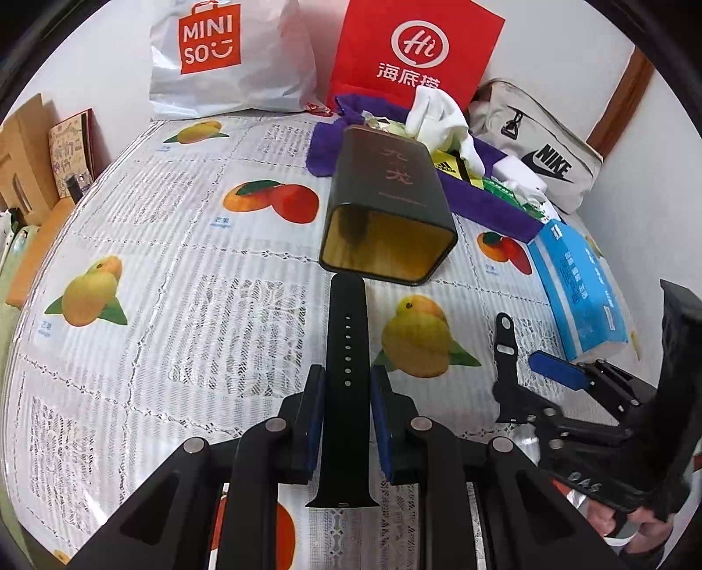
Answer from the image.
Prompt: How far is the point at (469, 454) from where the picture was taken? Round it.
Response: 7 centimeters.

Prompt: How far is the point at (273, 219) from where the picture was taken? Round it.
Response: 20 centimeters.

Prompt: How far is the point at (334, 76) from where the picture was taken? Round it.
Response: 30 centimeters.

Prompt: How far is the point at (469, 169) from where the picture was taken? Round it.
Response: 25 centimeters.

